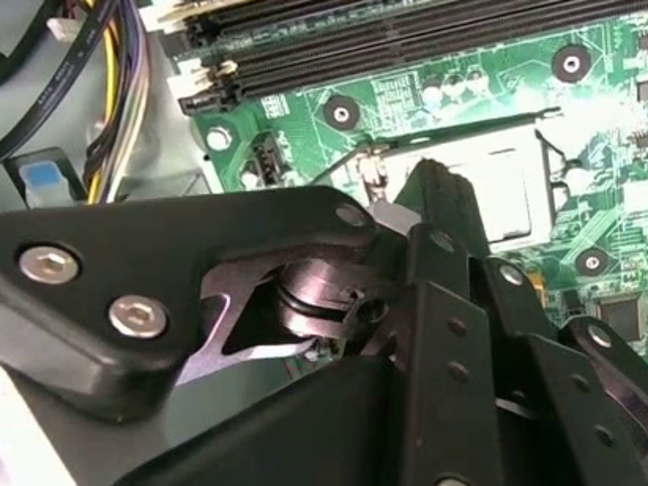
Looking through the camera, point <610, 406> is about 89 millimeters away.
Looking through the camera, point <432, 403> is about 74 millimeters away.
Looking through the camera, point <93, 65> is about 224 millimeters away.
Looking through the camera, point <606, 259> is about 221 millimeters away.
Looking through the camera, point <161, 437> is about 75 millimeters away.
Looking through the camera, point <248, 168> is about 221 millimeters away.
